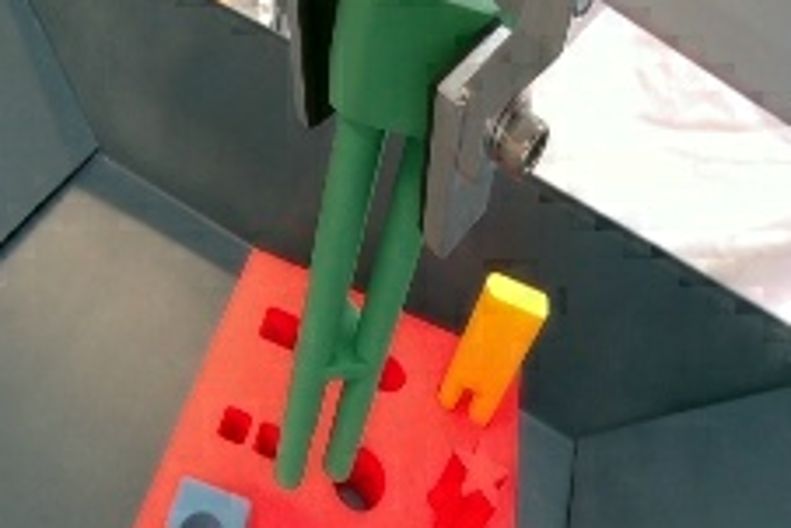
Q: Which side of the image centre is crowded by the grey-blue block at (x=204, y=526), left or right?
A: left
Q: A crop window starts centred on the image; to move it farther from the grey-blue block at (x=204, y=526), should it slide left or right?
A: right
